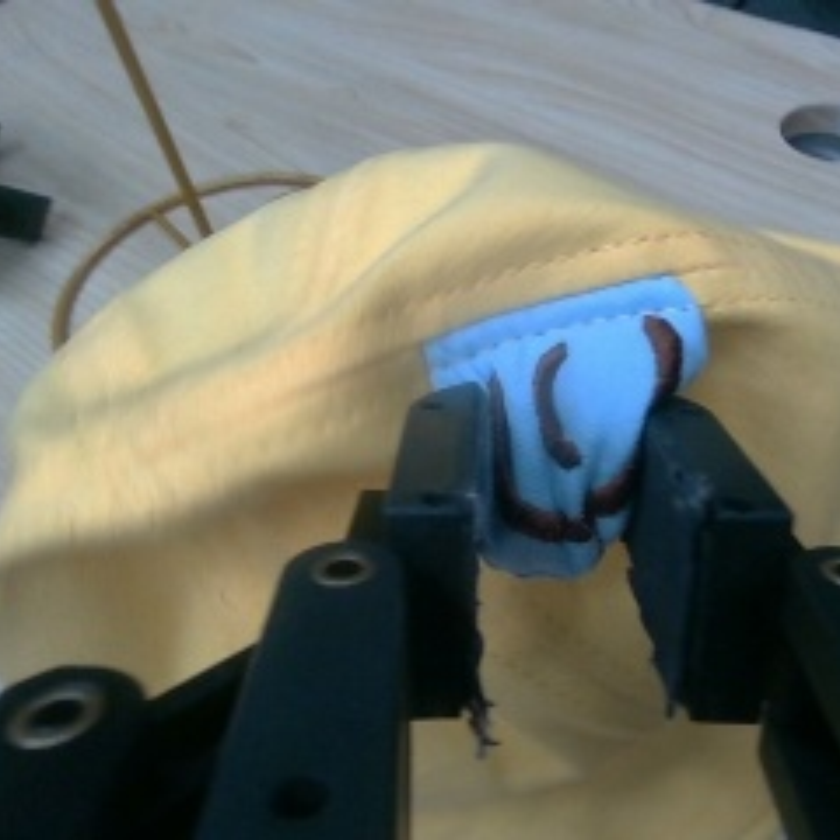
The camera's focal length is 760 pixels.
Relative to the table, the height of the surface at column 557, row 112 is 0.0 cm.
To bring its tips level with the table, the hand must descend 14.3 cm.
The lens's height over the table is 23.9 cm.
